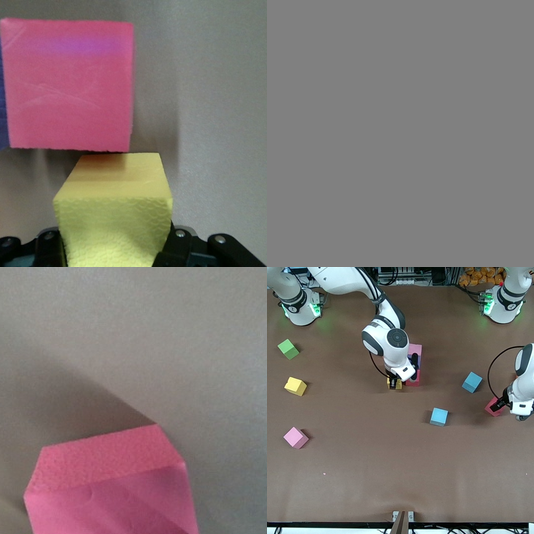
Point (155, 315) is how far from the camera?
About 18.3 centimetres.
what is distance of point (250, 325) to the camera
About 18.5 centimetres from the camera.
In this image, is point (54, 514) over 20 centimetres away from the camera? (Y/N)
N
